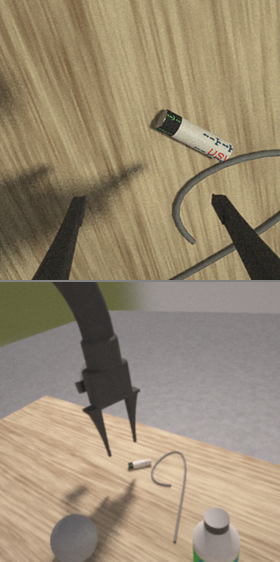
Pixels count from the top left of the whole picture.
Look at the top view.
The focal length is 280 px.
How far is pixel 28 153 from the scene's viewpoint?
19.2 centimetres

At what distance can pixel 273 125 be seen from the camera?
19.6 centimetres

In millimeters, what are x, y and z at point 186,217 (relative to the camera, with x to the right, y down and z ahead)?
(35, 60, 220)

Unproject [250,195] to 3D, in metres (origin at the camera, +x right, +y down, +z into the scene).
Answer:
(0.081, 0.041, 0.216)

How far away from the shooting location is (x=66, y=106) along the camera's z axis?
18.1 cm

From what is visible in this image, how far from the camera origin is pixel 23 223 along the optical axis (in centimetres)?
21.4

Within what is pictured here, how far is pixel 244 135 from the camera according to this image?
0.647ft

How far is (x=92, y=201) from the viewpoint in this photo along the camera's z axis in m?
0.210

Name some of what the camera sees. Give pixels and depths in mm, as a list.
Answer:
- battery (194, 135): 180 mm

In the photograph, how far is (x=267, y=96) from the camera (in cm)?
18.8

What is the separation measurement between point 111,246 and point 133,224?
0.028 m

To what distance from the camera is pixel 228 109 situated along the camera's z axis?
19.0cm

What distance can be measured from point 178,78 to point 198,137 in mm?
39

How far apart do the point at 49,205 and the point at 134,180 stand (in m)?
0.068
